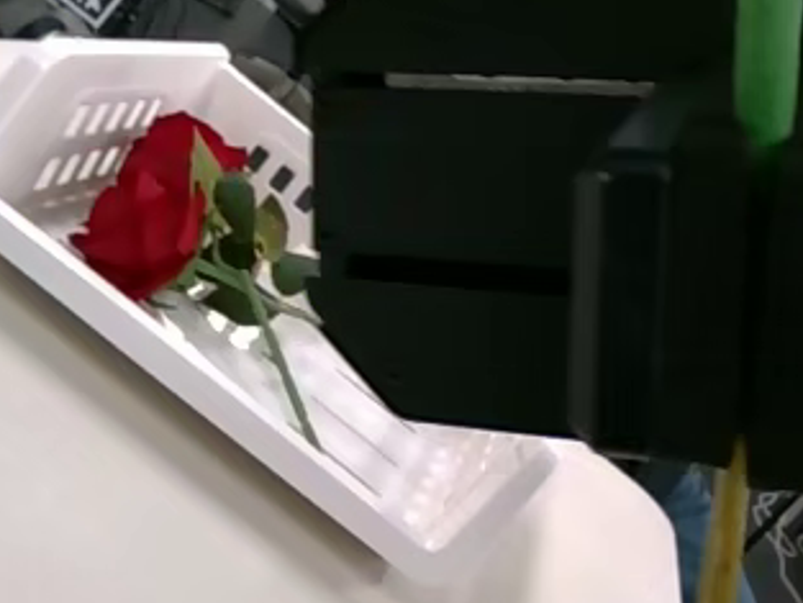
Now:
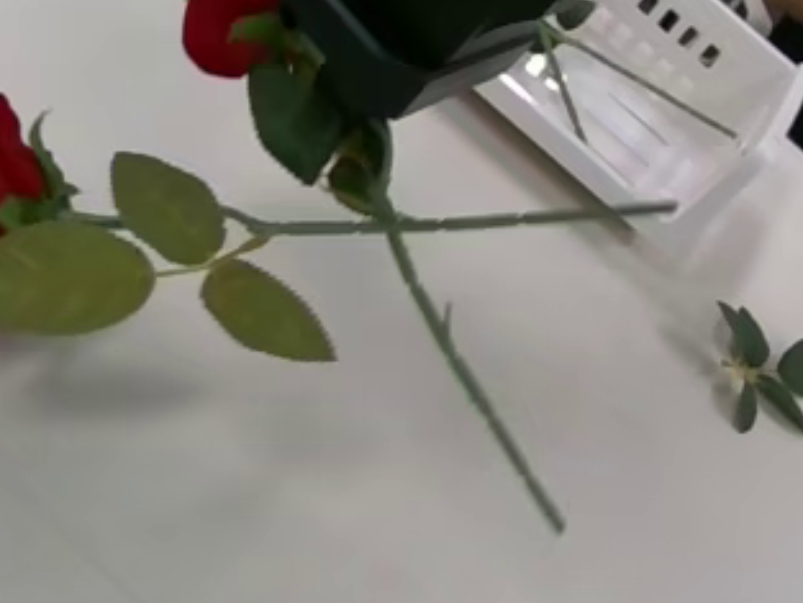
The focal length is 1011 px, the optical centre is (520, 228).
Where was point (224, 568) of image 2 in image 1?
out of view
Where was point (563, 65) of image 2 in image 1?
[282, 340]
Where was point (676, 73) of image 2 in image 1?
hidden
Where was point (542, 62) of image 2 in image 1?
[252, 336]
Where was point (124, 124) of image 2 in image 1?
out of view
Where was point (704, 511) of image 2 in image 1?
out of view
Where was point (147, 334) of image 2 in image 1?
out of view
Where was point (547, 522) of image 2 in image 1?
out of view
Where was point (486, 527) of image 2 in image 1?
out of view
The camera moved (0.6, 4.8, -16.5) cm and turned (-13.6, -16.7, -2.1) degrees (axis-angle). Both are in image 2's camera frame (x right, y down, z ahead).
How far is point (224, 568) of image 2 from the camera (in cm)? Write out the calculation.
Match in image 1: out of view, so can't triangulate
Depth by eye ~ 40.3 cm
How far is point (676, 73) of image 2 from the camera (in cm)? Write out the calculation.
Match in image 1: hidden, so can't triangulate
Depth by eye ~ 93.4 cm
